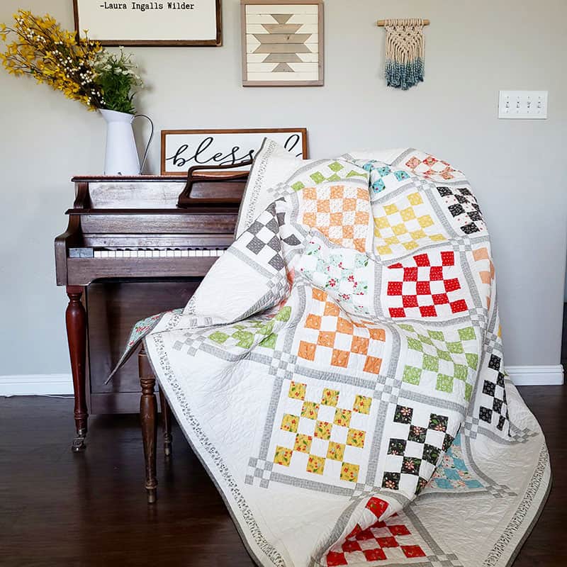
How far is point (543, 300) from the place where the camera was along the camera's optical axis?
2.85 meters

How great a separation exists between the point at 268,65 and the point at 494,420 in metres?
1.59

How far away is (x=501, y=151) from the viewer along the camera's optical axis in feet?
8.99

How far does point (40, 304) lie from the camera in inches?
108

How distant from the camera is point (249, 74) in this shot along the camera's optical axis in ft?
8.55

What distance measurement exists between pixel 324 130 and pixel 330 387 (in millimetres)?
1341

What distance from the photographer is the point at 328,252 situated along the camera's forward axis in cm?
190

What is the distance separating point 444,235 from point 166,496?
1.09 m

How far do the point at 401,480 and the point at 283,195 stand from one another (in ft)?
2.91

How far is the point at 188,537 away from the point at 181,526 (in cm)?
6

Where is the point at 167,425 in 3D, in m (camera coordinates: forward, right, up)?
(2.19, -0.38, -0.47)

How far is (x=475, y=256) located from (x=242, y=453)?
34.2 inches

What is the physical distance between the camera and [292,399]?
165 centimetres

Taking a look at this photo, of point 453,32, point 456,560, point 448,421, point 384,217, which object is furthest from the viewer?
point 453,32

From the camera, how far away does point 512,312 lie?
2.85 metres

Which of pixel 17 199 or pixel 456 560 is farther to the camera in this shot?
pixel 17 199

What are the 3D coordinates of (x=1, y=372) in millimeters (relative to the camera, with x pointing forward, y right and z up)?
(2777, -1185, -373)

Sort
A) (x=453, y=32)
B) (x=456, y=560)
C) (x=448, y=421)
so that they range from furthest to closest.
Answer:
(x=453, y=32) → (x=448, y=421) → (x=456, y=560)

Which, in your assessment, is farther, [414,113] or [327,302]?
[414,113]

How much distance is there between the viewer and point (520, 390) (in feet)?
9.22

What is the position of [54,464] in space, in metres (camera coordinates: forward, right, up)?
(2.08, -0.72, -0.57)

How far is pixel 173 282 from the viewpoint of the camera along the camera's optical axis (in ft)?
8.23

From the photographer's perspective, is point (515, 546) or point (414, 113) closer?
point (515, 546)
